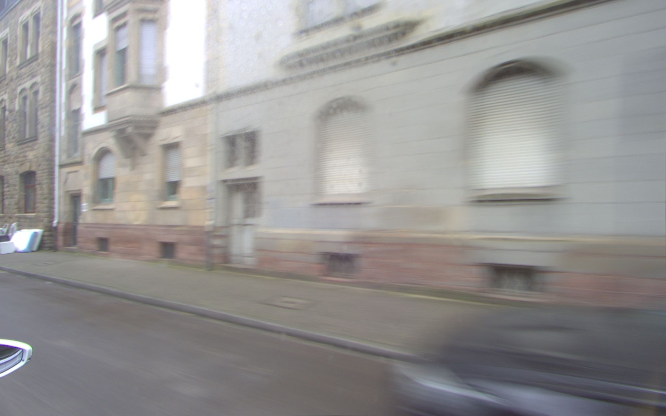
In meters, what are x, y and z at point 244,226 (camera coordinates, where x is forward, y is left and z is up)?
(9.40, 2.47, -0.33)

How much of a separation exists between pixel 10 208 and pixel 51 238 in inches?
199

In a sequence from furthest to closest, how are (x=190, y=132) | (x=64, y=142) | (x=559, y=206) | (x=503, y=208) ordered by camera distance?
(x=64, y=142) → (x=190, y=132) → (x=503, y=208) → (x=559, y=206)

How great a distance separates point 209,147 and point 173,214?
2494mm

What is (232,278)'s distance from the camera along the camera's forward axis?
8.40 meters

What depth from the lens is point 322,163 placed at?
26.0ft

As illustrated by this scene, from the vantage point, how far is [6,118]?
18741 mm

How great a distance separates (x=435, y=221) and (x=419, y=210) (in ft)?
1.17

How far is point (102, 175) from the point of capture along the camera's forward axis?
13.4 meters

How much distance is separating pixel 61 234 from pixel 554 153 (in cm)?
1787

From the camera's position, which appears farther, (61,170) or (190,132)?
(61,170)

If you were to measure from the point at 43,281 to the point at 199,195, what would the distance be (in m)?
4.46

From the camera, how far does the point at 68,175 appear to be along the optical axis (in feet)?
47.6

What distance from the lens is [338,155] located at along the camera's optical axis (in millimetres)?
7685

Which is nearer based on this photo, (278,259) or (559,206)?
(559,206)

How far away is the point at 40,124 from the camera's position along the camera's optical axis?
51.5ft

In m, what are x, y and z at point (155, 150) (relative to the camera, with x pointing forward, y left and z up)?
(11.14, 5.83, 2.01)

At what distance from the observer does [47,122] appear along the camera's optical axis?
15283mm

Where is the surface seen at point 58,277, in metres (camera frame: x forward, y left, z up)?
(9.04, 7.30, -1.62)

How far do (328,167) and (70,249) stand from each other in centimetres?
1264

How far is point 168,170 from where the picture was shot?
11.0 metres

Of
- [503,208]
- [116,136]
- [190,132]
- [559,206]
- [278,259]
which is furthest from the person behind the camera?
[116,136]

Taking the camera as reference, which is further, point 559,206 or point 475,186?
point 475,186
